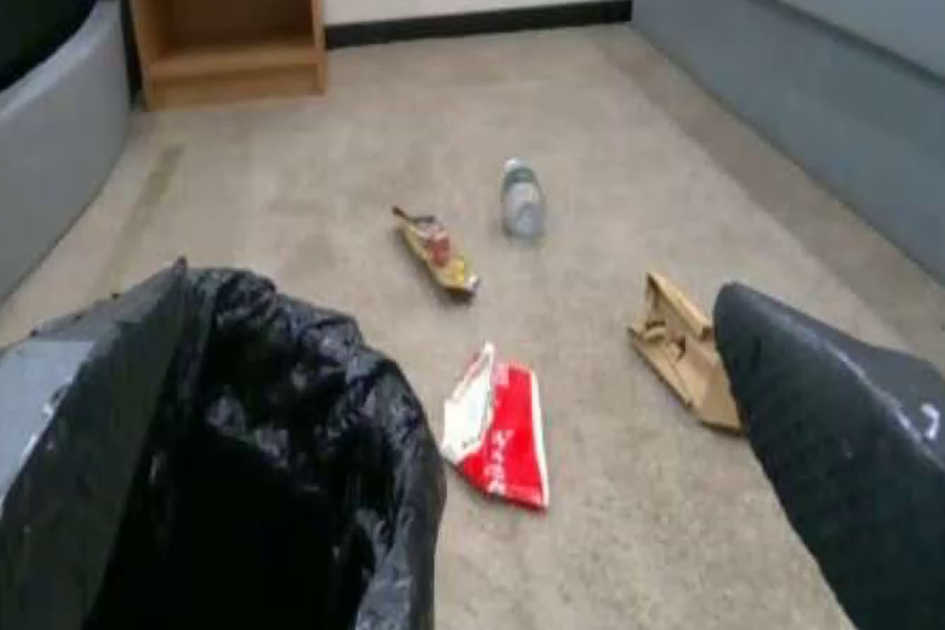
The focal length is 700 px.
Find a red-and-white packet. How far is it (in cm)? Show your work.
Location: (493, 413)
Opposite edges: (481, 349), (498, 497)
Span in the image = √((498 − 481)² + (497 − 349)²) = 149 px
Actual span ≈ 14.2 cm
Depth = focal length × actual span / span in the image = 700 × 14.2 / 149 = 66.7 cm
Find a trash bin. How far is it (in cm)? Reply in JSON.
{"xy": [261, 615], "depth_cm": 37.6}
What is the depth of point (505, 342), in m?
0.83
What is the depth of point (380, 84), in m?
1.58
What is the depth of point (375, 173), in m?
1.21
